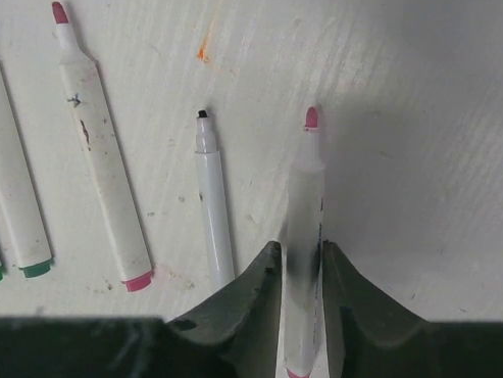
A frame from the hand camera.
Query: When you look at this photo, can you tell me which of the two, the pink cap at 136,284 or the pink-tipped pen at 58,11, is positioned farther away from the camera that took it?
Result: pink cap
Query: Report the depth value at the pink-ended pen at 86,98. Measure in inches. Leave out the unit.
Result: 5.7
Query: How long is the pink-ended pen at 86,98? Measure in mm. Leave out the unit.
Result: 111
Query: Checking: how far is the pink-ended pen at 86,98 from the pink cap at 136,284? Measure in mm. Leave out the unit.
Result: 76
